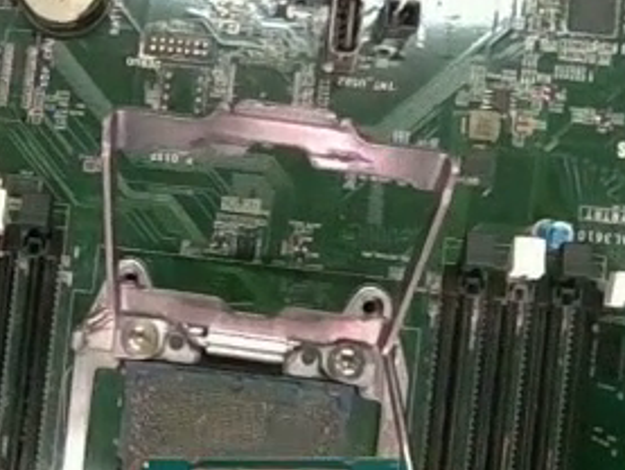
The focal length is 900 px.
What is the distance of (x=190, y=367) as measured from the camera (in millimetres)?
199

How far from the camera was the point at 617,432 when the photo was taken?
189 millimetres

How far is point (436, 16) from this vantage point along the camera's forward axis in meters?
0.213

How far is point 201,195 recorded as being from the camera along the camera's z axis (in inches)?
8.11

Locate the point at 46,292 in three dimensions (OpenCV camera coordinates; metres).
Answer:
(-0.061, 0.013, 0.200)

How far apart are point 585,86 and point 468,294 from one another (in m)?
0.057

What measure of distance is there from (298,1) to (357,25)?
19mm

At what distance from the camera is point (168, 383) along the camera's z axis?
0.199 meters

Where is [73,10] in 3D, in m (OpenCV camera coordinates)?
(-0.054, -0.051, 0.199)

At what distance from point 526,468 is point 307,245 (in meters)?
0.070

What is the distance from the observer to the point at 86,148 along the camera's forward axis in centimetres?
20.4

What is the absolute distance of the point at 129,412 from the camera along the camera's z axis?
0.200 m

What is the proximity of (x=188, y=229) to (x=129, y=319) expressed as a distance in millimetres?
25

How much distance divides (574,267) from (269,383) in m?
0.070

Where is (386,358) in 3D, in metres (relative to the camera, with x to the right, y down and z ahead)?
(0.016, 0.028, 0.205)

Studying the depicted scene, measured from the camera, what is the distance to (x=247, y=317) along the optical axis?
20.3 centimetres

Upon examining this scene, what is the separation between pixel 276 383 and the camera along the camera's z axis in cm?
20.1
